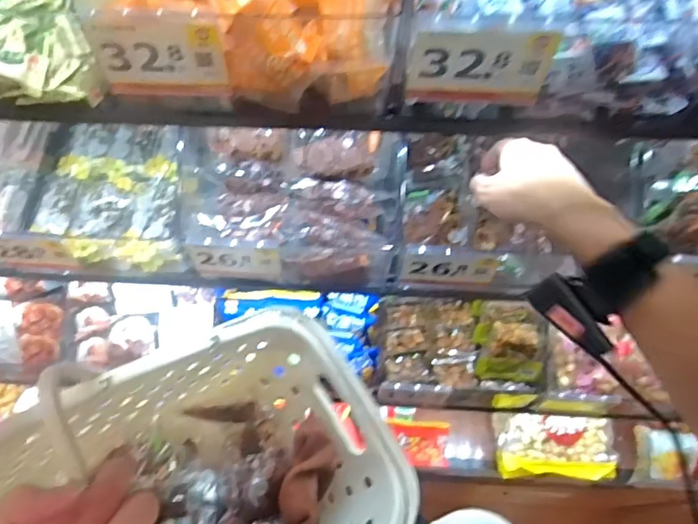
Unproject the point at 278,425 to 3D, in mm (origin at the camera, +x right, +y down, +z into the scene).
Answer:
(-84, 191, 614)

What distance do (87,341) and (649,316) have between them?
670 mm

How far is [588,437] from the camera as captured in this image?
2.977ft

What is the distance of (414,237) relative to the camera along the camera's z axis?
602mm

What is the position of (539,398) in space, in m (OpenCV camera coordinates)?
(0.260, 0.188, 0.750)

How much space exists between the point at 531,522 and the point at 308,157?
4.533 ft

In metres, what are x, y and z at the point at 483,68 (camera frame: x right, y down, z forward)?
(0.090, -0.130, 0.365)

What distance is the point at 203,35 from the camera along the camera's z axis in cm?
34.5

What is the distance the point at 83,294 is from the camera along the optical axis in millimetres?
702

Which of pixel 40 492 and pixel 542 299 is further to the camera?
pixel 542 299

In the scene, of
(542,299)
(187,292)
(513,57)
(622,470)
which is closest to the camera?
(513,57)

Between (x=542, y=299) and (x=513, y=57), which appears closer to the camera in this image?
(x=513, y=57)

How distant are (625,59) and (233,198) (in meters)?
0.384

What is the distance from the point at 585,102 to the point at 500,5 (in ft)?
0.305

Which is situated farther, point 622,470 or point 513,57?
point 622,470

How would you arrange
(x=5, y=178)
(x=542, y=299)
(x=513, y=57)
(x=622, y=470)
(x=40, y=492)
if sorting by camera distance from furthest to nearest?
(x=622, y=470), (x=5, y=178), (x=542, y=299), (x=513, y=57), (x=40, y=492)

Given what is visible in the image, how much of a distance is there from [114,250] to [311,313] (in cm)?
26.7

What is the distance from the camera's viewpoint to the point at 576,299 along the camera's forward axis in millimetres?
418

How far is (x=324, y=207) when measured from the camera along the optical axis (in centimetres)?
57.7

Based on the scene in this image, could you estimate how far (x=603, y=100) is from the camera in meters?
0.395

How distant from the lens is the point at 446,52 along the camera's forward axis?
0.358 m

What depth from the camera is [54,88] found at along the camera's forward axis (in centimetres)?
40.0

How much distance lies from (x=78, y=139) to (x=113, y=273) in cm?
22.5
